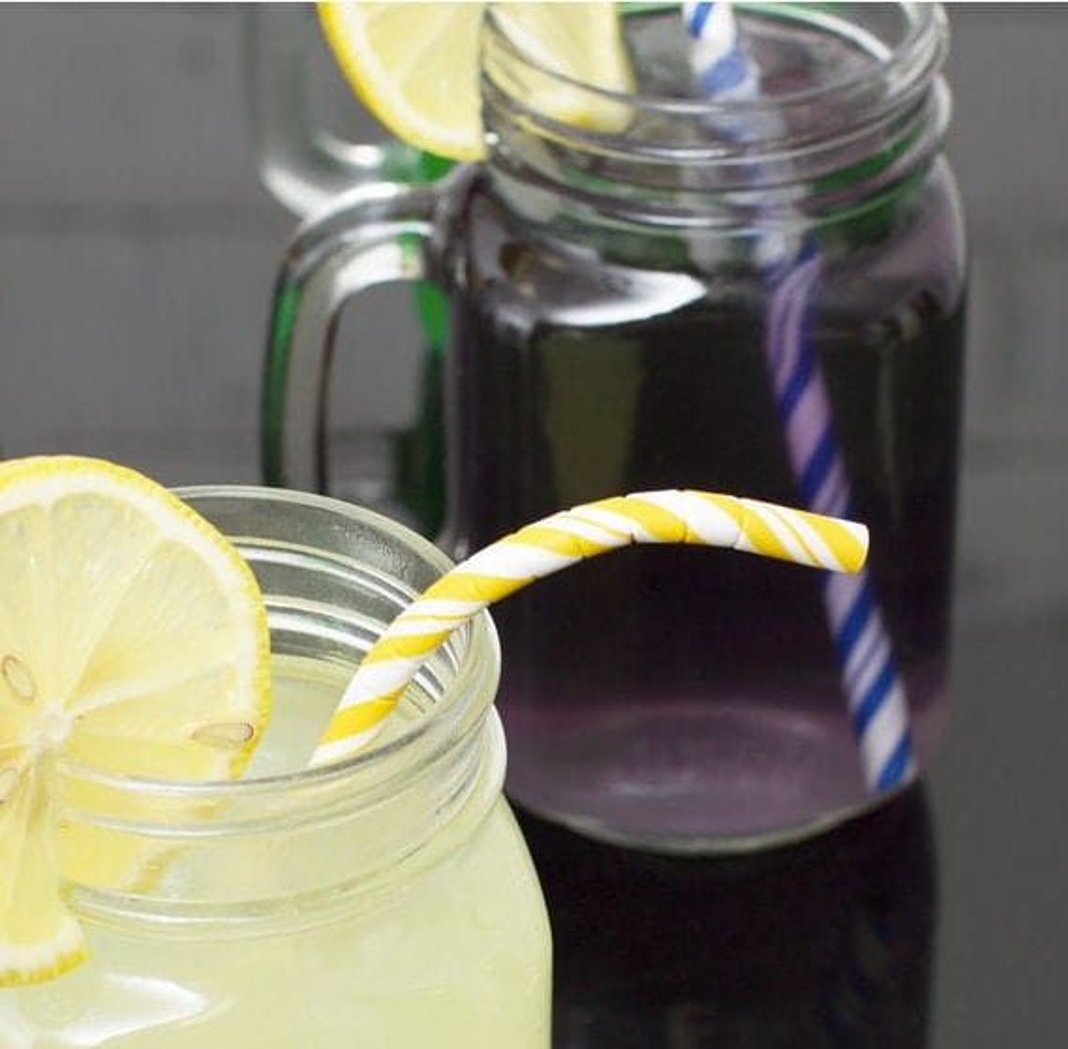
<question>What's the depth of the lemon seed at pixel (224, 734) in this frame? Give it in centimetres. A rough figure will do.</question>
<answer>59</answer>
<question>From the camera, how far is the jar rim at pixel (365, 759)? Give it in centimetres. A rough figure will do.</question>
<answer>57</answer>
<question>In this picture, how far from the camera is the bent paper straw at pixel (560, 554)? Give it in centimetres. A rough figure will do.</question>
<answer>59</answer>
